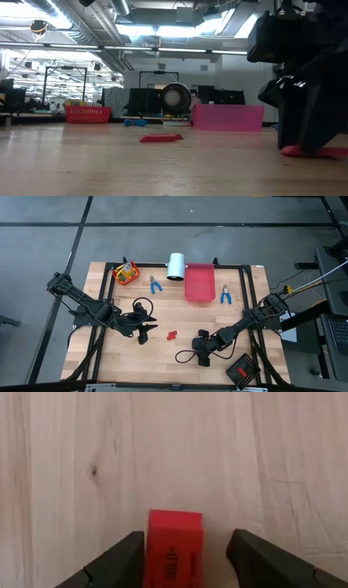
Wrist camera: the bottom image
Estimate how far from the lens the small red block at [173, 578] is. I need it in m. 0.086
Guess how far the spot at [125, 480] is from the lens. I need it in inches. 4.0
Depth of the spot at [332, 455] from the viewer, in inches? 3.7
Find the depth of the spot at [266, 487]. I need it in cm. 9.6
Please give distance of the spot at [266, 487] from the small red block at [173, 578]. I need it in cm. 4.1
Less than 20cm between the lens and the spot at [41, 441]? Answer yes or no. yes
